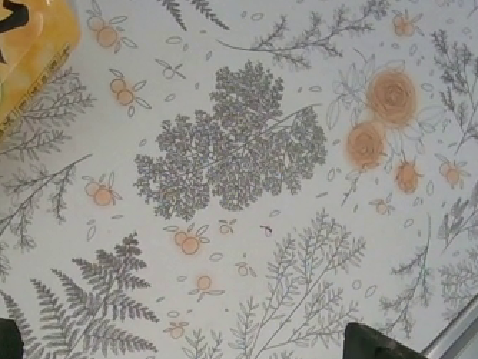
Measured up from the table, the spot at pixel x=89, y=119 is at 0.0in.
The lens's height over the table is 12.8in.
